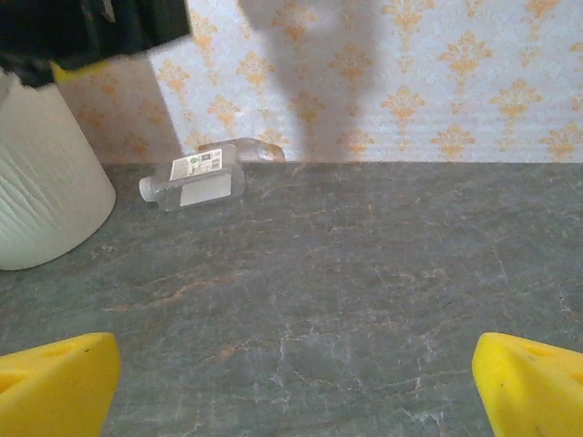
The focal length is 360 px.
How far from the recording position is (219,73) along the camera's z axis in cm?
54.4

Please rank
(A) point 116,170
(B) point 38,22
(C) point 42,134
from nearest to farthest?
(B) point 38,22
(C) point 42,134
(A) point 116,170

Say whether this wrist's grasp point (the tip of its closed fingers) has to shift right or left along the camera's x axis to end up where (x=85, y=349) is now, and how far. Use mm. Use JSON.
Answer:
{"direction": "left", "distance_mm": 48}

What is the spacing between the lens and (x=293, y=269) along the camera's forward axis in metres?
0.447

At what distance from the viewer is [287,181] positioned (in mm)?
580

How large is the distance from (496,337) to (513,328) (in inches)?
12.63

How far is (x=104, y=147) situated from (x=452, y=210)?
26.04 inches

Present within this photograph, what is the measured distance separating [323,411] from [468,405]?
12.7 cm

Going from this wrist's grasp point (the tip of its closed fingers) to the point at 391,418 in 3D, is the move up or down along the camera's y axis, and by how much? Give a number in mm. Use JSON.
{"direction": "down", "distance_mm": 143}

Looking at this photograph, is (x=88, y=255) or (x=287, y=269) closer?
(x=287, y=269)

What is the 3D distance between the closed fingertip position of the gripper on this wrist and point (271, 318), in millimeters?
321

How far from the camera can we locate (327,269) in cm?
43.9

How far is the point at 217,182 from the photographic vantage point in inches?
21.72

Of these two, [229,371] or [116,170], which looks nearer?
[229,371]

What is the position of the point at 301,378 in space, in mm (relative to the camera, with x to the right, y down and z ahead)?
(6, 160, 349)

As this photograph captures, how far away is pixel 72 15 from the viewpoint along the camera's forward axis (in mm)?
219

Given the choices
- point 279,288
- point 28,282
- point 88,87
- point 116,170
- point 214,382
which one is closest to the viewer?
point 214,382

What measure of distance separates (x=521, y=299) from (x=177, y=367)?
0.370 metres

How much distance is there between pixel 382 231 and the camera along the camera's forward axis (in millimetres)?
468

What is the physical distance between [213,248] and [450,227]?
31.8 centimetres

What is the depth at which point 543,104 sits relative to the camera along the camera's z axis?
45.9cm

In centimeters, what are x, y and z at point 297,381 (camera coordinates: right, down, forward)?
(0.2, 16.2, 34.7)

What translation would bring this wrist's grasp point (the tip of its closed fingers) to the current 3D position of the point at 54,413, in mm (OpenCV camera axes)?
(-48, 4, -24)

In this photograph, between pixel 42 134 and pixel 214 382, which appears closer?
pixel 214 382

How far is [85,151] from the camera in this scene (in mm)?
551

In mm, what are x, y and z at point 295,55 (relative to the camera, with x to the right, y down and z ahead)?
(1, -225, 496)

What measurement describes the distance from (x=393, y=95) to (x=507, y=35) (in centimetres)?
14.8
